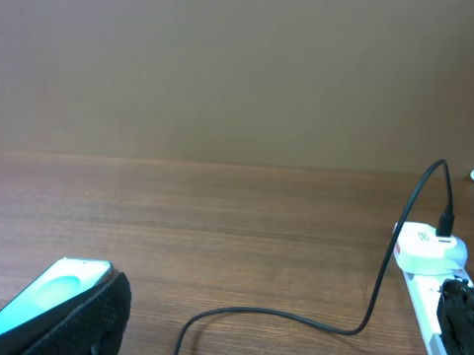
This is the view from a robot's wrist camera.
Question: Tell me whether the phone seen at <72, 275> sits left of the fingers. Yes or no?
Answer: Yes.

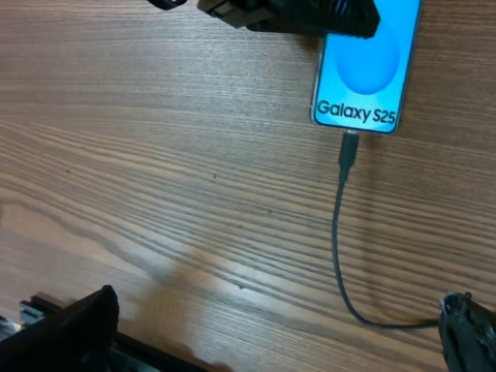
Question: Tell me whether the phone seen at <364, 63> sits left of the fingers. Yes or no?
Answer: No.

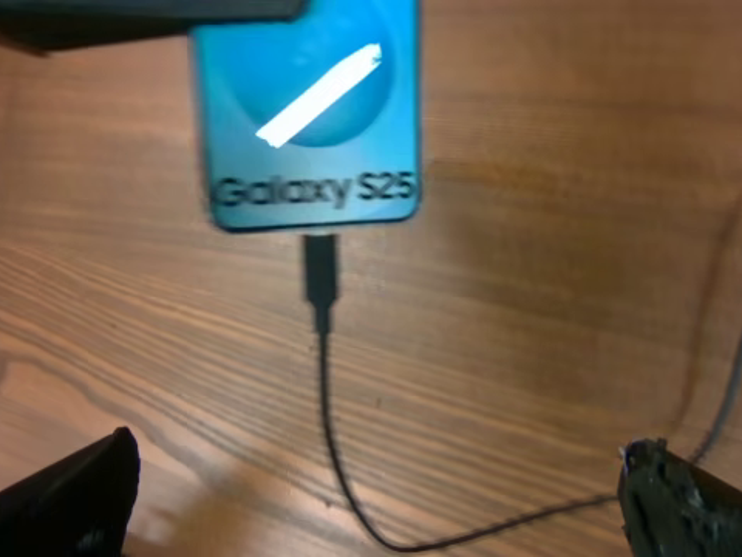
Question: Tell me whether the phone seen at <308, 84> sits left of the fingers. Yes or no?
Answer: Yes.

